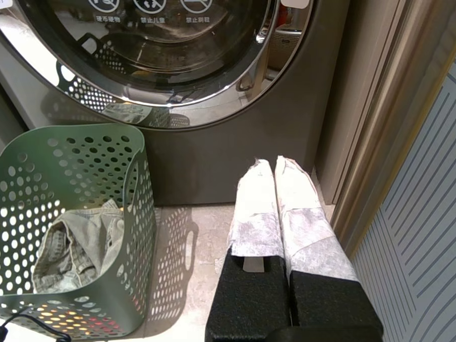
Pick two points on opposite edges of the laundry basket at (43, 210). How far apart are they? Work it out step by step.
Physical size ~ 37.1 cm
Endpoints: (40, 318), (47, 127)
Size in the image = sqrt((47 - 40)**2 + (318 - 127)**2) = 191 px
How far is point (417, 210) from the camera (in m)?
0.351
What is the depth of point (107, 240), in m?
0.710
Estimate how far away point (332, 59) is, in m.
0.610
